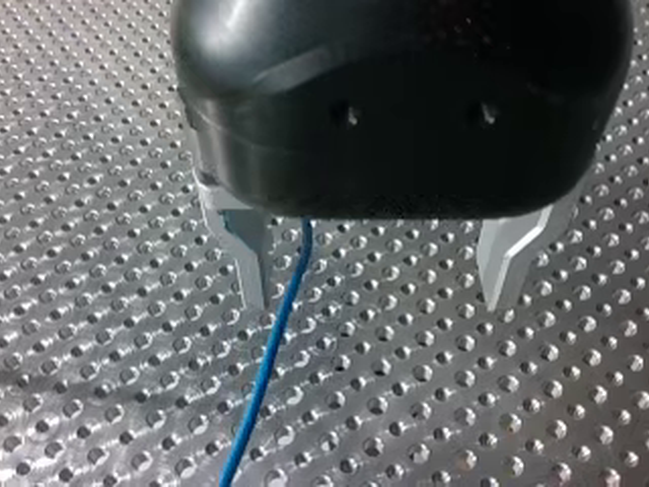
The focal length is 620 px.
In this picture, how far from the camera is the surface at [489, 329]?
315 mm
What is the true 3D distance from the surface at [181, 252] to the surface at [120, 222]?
47 mm
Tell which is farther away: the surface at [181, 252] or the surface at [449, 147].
the surface at [181, 252]
